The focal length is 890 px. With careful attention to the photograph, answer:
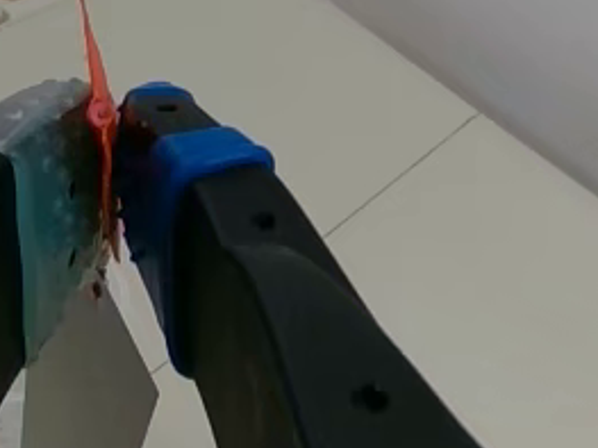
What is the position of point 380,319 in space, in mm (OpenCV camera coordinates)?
(44, 52, 519)

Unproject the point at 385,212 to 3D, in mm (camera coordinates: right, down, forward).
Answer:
(53, -8, 568)

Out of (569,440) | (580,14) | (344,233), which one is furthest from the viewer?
(580,14)

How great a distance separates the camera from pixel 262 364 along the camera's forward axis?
0.253 feet

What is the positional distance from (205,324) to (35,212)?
0.028 metres

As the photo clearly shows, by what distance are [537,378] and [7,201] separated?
1.516ft

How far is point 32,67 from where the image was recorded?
0.560 meters

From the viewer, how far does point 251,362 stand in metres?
0.081

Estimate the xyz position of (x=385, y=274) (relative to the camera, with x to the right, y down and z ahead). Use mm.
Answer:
(49, 28, 539)

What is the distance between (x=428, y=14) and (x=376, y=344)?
74.9cm

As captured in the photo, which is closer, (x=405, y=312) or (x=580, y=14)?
(x=405, y=312)

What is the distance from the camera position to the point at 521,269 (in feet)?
1.865

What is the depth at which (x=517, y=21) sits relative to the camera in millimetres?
741

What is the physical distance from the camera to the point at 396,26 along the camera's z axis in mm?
820

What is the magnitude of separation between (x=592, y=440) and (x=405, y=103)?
0.809 ft

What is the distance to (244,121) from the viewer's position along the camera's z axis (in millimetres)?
583

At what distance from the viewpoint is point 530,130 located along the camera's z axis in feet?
2.598

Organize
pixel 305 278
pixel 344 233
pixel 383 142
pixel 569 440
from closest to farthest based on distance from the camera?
1. pixel 305 278
2. pixel 569 440
3. pixel 344 233
4. pixel 383 142

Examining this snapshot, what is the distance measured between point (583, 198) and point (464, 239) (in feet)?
0.343

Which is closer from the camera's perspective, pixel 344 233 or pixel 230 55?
pixel 344 233

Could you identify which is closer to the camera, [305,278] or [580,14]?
[305,278]

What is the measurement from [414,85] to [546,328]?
19.8cm

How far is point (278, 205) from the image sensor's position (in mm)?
97
